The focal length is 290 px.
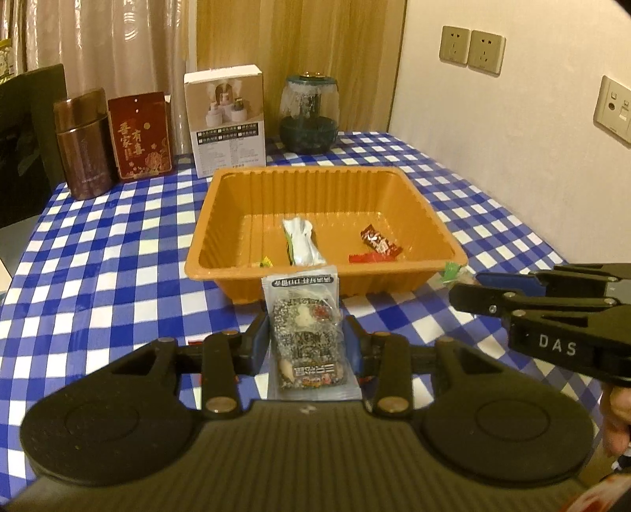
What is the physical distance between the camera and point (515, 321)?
4.42 inches

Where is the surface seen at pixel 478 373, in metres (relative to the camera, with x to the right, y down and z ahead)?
(0.052, 0.038, 0.072)

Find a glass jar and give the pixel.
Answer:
[310, 114]

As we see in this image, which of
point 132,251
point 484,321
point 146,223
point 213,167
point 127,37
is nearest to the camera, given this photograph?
point 484,321

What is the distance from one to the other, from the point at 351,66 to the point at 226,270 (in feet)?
2.017

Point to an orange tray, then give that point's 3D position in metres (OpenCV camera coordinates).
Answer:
(221, 221), at (-0.102, -0.033, 0.335)

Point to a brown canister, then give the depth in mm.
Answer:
(81, 144), 373 mm

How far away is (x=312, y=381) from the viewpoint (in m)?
0.134

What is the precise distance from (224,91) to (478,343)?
1.661 feet

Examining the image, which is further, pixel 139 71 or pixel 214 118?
pixel 139 71

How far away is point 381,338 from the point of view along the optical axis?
0.097 meters

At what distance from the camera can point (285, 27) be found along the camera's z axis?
0.495m

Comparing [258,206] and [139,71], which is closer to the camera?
[258,206]

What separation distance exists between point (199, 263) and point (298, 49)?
542 millimetres

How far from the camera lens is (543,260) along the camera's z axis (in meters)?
0.376

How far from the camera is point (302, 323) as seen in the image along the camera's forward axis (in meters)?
0.146

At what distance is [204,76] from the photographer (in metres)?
0.413

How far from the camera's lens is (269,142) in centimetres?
63.5

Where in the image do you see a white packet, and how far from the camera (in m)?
(302, 242), 0.336 m

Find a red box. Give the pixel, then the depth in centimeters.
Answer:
(140, 136), 43.4 centimeters

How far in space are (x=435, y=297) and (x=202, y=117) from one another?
0.445 metres

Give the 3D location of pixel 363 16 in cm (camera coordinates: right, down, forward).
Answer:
(13.1, -55.2, 52.9)

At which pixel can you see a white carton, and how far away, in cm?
(227, 122), 46.1 cm
